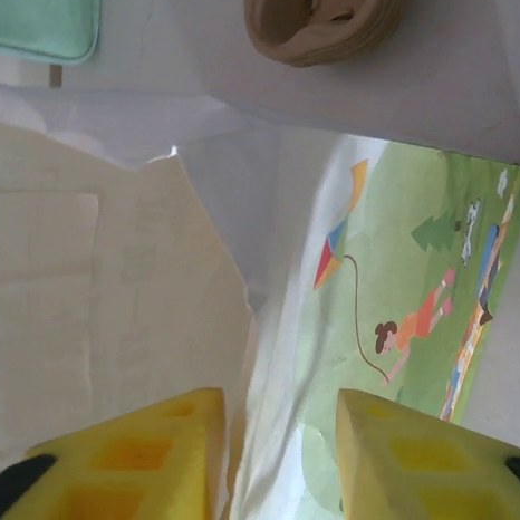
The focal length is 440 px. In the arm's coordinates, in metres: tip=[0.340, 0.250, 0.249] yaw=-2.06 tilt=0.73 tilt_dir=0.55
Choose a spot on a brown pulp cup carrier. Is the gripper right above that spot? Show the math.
Brown pulp cup carrier: pixel (317, 26)
Spot straight below the gripper: (501, 274)
Error right in the picture ≈ -0.102 m
Error up in the picture ≈ 0.151 m
Picture right, in the arm's axes = (cos(yaw), sin(yaw)) = (cos(-2.06), sin(-2.06)) = (-0.470, -0.883)
Picture up, in the arm's axes = (-sin(yaw), cos(yaw)) = (0.883, -0.470)
Move = error right × picture right + error up × picture up = -0.102 × (-0.470, -0.883) + 0.151 × (0.883, -0.470) = (0.181, 0.019) m
Target = tip + move = (0.340, 0.250) + (0.181, 0.019) = (0.521, 0.269) m
Distance to move = √(0.181² + 0.019²) = 0.182 m
Lined up (within 0.02 m)? 0.182 ≥ 0.02, so no
